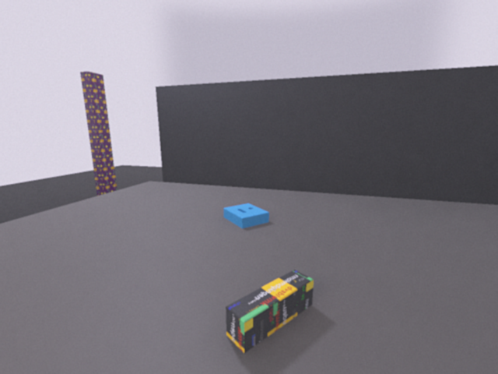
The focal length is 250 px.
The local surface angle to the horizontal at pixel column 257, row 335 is 90 deg.
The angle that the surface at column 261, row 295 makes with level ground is 0 deg.
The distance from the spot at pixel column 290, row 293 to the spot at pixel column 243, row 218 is 19.5cm.
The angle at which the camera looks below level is 13 deg.
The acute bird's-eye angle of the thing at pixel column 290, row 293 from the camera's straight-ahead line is 50 deg.
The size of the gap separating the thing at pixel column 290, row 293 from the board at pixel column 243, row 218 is 16.4cm.
